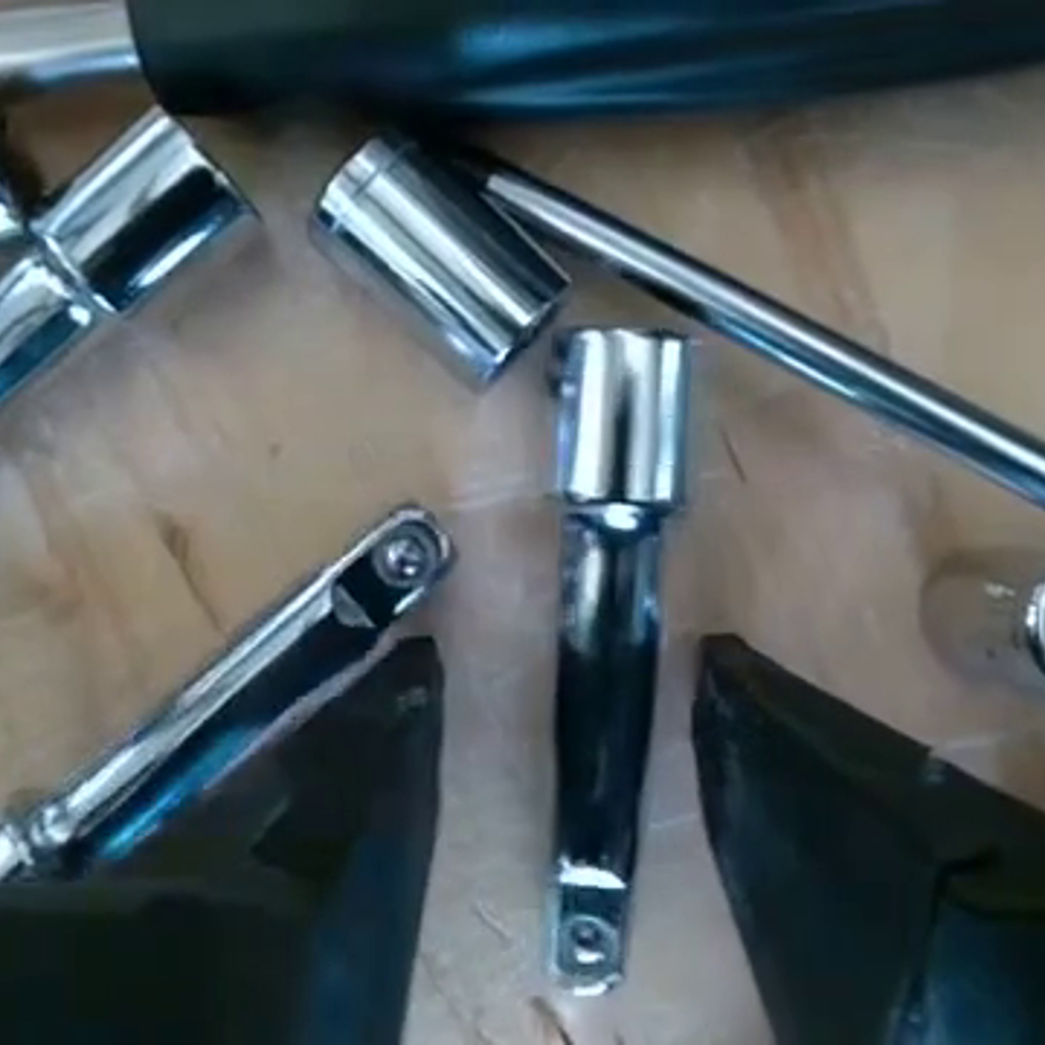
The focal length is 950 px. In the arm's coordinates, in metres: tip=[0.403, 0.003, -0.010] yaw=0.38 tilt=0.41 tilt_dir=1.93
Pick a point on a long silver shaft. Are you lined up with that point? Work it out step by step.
Long silver shaft: at (863, 370)
Where the gripper would land: (565, 682)
Gap right in the image ≈ 0.032 m
Gap up in the image ≈ 0.035 m
Image right, in the arm's axes = (cos(yaw), sin(yaw)) = (cos(0.38), sin(0.38)) = (0.929, 0.371)
Image up, in the arm's axes = (-sin(yaw), cos(yaw)) = (-0.371, 0.929)
Move = gap right × image right + gap up × image up = 0.032 × (0.929, 0.371) + 0.035 × (-0.371, 0.929) = (0.017, 0.044) m
Goal = tip + move = (0.403, 0.003) + (0.017, 0.044) = (0.420, 0.047) m
Length of the move = √(0.017² + 0.044²) = 0.047 m
Lined up (within 0.02 m)? 0.047 ≥ 0.02, so no
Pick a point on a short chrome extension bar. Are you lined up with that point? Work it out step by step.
Short chrome extension bar: at (605, 628)
Where the gripper would land: (565, 682)
Gap right in the image ≈ 0.004 m
Gap up in the image ≈ 0.006 m
Image right, in the arm's axes = (cos(yaw), sin(yaw)) = (cos(0.38), sin(0.38)) = (0.929, 0.371)
Image up, in the arm's axes = (-sin(yaw), cos(yaw)) = (-0.371, 0.929)
Move = gap right × image right + gap up × image up = 0.004 × (0.929, 0.371) + 0.006 × (-0.371, 0.929) = (0.001, 0.007) m
Goal = tip + move = (0.403, 0.003) + (0.001, 0.007) = (0.404, 0.010) m
Length of the move = √(0.001² + 0.007²) = 0.007 m
Lined up (within 0.02 m)? 0.007 < 0.02, so yes
